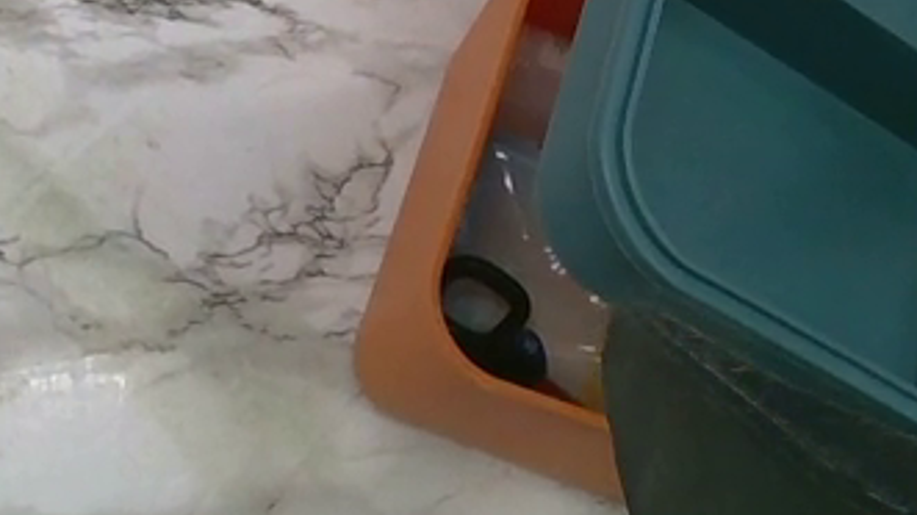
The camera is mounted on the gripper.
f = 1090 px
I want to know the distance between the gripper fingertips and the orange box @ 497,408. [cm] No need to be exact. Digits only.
14
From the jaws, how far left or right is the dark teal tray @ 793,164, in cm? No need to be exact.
right 11
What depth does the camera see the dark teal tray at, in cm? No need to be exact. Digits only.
23
